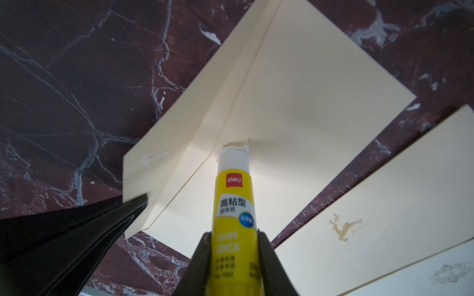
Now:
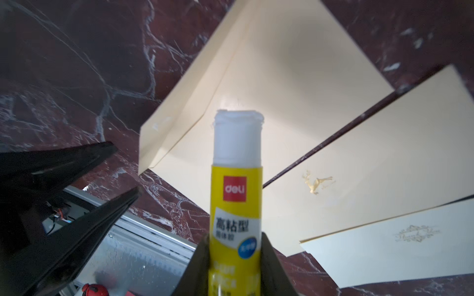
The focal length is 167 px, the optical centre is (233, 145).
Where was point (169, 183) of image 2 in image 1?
[166, 244]
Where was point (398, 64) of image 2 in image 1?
[419, 104]
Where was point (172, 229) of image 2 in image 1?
out of view
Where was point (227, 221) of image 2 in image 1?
moved
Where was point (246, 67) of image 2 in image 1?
[270, 109]
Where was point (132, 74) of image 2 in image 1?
[133, 118]
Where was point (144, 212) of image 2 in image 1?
[124, 288]
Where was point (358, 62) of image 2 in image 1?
[382, 103]
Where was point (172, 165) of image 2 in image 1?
[173, 222]
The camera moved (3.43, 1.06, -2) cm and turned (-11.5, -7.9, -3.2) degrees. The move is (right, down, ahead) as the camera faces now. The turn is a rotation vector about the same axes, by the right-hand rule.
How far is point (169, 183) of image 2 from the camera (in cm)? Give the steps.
Match in image 1: (166, 244)
Lens distortion: small, but non-square pixels can throw off triangulation
Estimated depth ≈ 21.6 cm
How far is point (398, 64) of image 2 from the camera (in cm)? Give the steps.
Match in image 1: (419, 104)
Lens distortion: small, but non-square pixels can throw off triangulation
Estimated depth ≈ 10.7 cm
